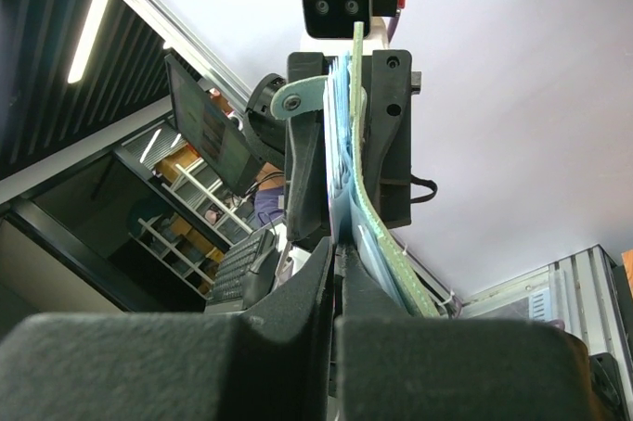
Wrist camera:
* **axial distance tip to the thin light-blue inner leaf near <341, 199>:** 10 mm
